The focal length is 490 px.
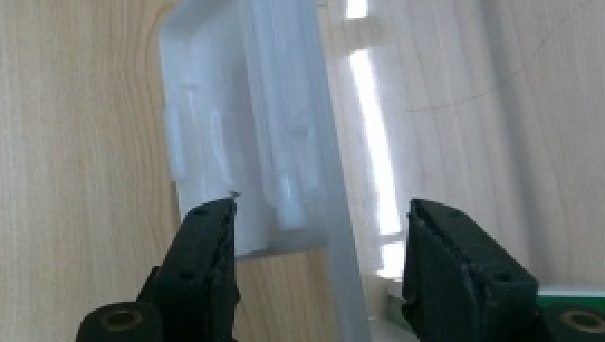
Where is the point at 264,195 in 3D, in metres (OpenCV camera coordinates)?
(-0.007, 0.004, 0.087)

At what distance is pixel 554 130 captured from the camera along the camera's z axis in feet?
0.62

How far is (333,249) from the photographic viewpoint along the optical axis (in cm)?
8.4

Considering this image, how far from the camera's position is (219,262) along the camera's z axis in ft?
0.27

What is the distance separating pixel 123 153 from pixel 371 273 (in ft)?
0.34

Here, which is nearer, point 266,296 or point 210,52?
point 210,52

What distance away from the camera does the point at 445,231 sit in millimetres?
88

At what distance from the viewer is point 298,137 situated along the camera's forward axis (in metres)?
0.09

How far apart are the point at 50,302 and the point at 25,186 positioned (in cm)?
4.4

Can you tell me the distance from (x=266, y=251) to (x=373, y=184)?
0.11m

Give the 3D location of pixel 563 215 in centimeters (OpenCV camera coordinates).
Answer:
(9.6, 1.7, 18.2)

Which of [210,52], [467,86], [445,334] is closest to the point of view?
[445,334]

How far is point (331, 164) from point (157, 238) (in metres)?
0.11

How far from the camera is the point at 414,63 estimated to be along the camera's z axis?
19.1 cm

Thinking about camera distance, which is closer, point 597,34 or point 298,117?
point 298,117

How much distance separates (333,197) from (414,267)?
0.03m

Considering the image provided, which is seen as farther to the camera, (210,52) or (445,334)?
(210,52)

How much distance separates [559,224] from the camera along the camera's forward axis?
0.18 m

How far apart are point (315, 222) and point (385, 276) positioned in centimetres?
10.0

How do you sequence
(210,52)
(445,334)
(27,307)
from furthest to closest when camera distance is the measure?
1. (27,307)
2. (210,52)
3. (445,334)

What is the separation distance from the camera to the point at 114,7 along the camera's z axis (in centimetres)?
19.1

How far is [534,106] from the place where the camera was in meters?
0.19

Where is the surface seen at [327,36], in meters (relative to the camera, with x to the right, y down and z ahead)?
(0.009, -0.051, 0.192)
